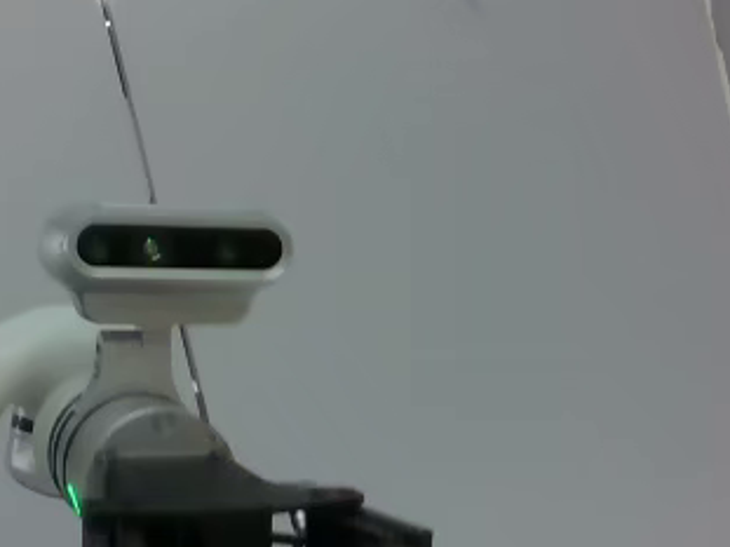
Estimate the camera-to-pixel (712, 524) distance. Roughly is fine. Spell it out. one hundred one centimetres
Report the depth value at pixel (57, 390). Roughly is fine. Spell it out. sixty-two centimetres
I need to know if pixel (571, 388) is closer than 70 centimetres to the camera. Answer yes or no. no
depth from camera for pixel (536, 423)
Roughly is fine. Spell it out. ninety-seven centimetres
